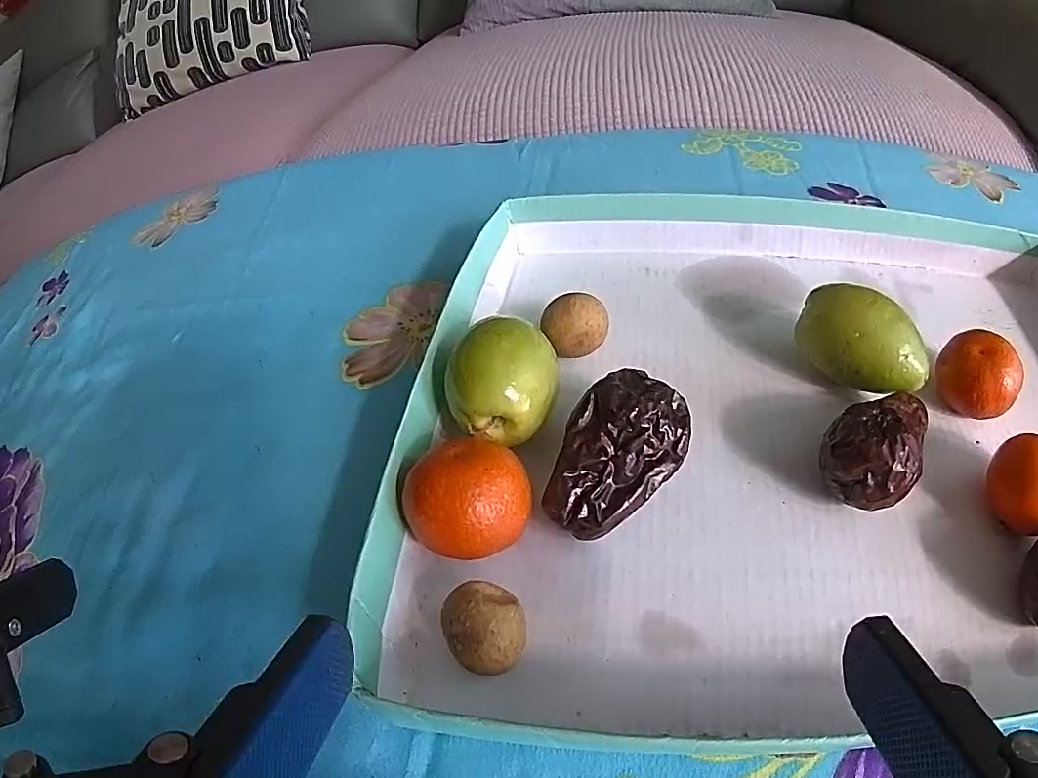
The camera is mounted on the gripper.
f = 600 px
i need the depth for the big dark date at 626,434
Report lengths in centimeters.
17.9 cm
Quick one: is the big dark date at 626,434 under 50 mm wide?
yes
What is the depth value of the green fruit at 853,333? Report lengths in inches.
7.7 in
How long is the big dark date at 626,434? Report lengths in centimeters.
5.4 cm
